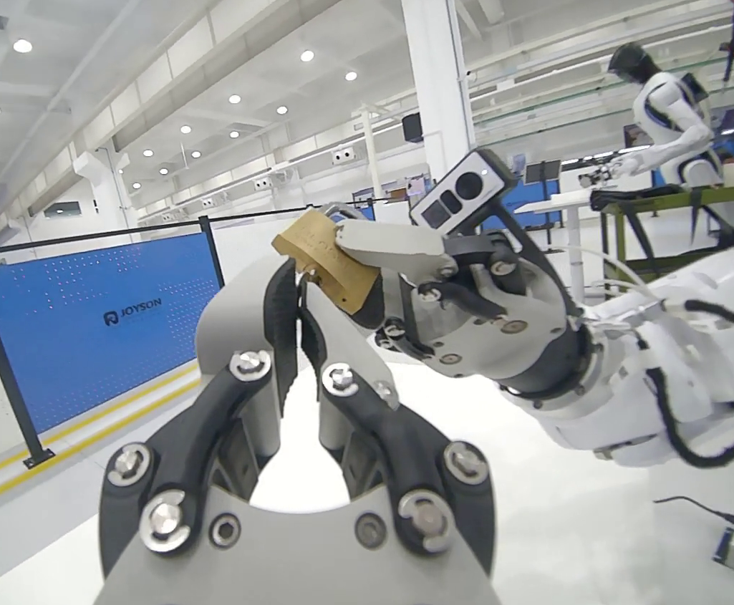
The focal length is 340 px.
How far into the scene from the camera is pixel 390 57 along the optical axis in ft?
17.367

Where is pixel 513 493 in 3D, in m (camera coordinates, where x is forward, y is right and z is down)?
(0.349, 0.139, 0.182)

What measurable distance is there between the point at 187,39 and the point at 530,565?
19.401 feet

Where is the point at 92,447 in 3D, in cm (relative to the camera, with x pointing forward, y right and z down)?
(157.1, -142.6, 76.9)

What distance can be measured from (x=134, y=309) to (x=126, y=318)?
67 mm

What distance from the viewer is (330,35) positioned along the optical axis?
454.4 cm

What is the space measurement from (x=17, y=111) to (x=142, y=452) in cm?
728.3

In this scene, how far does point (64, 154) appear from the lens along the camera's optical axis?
5.215m

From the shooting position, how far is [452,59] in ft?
10.643

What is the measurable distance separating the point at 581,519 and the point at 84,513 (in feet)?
5.544

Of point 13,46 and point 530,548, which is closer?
point 530,548

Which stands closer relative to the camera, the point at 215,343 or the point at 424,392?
the point at 215,343

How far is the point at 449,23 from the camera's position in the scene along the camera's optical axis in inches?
122.87

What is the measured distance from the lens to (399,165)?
19.846ft

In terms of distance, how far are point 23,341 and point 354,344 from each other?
2.064 m

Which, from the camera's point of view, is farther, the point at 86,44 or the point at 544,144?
the point at 544,144

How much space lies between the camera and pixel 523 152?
19.270 ft

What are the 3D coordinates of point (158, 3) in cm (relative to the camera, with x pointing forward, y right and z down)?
(352.3, -248.3, -365.4)

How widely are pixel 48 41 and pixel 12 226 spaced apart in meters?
4.378

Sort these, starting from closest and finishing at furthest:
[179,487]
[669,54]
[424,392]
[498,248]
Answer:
[179,487], [498,248], [424,392], [669,54]

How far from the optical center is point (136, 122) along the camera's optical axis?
5.157 metres

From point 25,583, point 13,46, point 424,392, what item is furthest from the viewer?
point 13,46

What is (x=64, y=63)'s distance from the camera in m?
3.794
